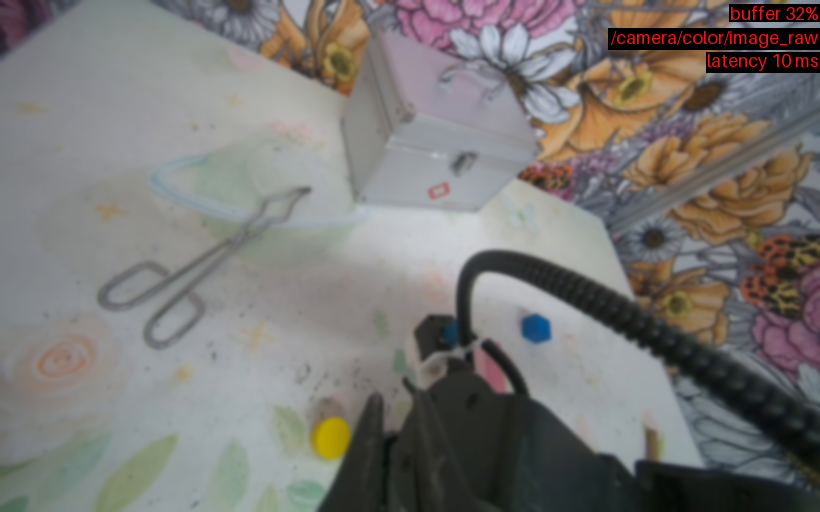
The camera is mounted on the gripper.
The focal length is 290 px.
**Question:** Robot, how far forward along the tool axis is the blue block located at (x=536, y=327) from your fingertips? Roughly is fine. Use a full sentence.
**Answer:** Ignoring sideways offset, the blue block located at (x=536, y=327) is ahead of the fingertips along the tool axis by 28 centimeters.

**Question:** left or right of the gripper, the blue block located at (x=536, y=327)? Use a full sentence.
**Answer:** With the gripper as reference, the blue block located at (x=536, y=327) sits to the right.

